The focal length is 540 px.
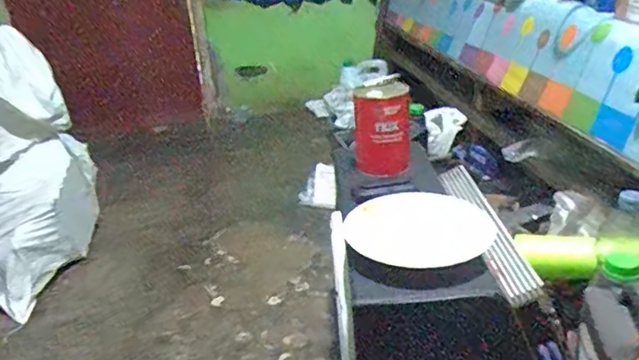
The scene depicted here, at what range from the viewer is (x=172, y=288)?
152.5cm

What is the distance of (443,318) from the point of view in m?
0.694

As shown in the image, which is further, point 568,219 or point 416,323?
point 568,219

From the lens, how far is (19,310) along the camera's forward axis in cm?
132.0

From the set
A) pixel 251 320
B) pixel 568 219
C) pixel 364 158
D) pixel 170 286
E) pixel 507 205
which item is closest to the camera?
pixel 364 158

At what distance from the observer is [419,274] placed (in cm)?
68.2

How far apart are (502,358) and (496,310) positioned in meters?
0.070

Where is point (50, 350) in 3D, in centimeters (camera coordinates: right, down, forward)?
(-61.8, 39.1, 125.0)

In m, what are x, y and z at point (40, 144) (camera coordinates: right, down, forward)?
(-0.714, -0.090, 1.392)

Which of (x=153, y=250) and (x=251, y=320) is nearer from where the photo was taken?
(x=251, y=320)

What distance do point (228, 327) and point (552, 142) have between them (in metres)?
0.839

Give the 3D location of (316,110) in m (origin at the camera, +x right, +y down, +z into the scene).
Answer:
(-0.012, -0.278, 2.180)

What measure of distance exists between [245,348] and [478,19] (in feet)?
3.571

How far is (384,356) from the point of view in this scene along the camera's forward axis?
703mm

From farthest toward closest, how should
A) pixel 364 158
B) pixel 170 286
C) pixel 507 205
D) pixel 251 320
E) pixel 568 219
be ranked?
pixel 170 286 → pixel 507 205 → pixel 251 320 → pixel 568 219 → pixel 364 158

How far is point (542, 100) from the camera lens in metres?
1.202

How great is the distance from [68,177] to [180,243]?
358 mm

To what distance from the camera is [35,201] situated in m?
1.361

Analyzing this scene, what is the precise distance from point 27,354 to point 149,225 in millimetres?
449

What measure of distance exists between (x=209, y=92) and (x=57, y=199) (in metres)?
0.692

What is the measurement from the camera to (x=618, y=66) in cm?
98.5

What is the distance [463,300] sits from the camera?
0.691 metres

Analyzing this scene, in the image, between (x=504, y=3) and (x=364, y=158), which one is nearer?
(x=364, y=158)
